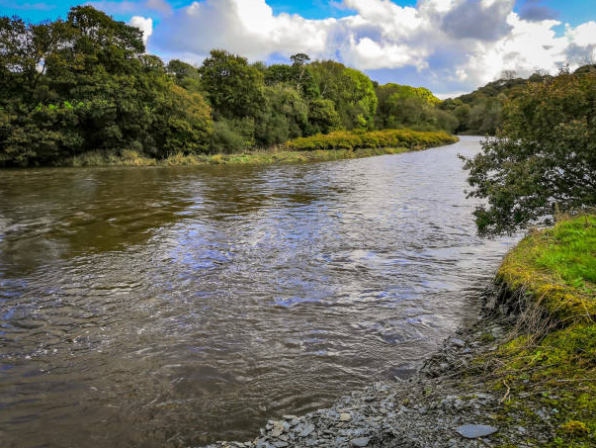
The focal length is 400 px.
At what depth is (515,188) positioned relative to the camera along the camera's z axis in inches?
327

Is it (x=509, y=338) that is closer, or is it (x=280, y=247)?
(x=509, y=338)

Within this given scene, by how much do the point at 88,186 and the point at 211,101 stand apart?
2310 centimetres

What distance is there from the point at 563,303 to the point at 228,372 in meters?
3.90

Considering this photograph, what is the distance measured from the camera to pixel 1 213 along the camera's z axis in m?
14.1

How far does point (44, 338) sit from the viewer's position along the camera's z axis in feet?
18.3

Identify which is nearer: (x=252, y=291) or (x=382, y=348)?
(x=382, y=348)

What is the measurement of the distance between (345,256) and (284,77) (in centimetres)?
5508

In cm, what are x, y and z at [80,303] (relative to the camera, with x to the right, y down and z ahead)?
(-371, 135, 676)

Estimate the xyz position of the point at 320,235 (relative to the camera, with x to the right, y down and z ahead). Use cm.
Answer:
(66, 34, 1151)

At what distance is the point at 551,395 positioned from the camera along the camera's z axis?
10.1 feet

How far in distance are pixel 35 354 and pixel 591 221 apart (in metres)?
8.86

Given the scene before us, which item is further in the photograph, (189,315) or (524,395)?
(189,315)

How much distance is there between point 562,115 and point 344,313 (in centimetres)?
681

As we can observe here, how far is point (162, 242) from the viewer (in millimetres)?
10709

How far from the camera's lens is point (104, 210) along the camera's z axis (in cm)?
1497

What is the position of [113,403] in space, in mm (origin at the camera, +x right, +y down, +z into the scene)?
(-1983, 1918, 4253)

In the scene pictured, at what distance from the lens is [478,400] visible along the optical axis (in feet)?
10.8

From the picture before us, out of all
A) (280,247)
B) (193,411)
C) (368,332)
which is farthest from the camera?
(280,247)

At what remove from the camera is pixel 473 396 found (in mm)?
3395

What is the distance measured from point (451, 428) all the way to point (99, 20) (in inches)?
1419

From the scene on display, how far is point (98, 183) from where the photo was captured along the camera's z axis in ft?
72.1

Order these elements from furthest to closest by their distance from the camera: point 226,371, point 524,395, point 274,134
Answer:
point 274,134
point 226,371
point 524,395
